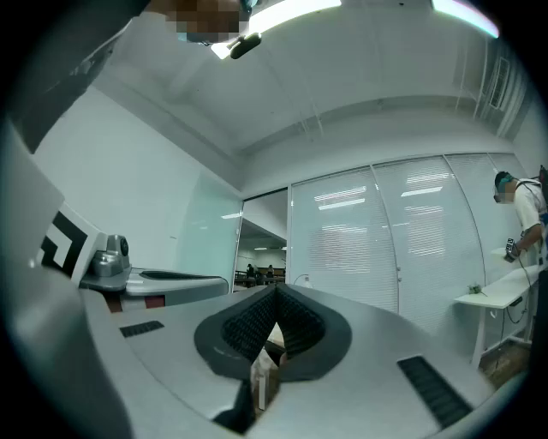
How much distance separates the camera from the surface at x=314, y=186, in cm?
156.4 cm, roughly.

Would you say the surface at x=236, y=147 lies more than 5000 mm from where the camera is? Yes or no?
no

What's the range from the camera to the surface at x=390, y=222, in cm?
I'd estimate 98.0 cm.

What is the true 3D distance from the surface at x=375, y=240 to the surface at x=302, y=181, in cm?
Around 110.8 cm, point to point.

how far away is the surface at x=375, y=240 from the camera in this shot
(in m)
The surface at x=375, y=240 sits about 1.017 m away.

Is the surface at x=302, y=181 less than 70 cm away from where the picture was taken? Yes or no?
no

